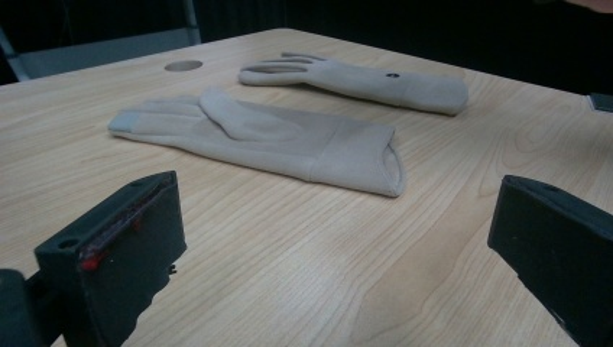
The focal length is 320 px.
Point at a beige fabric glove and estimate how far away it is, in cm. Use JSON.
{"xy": [431, 93], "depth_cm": 31.1}
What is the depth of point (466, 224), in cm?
18.0
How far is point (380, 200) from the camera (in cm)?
19.9
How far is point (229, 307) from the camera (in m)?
0.140
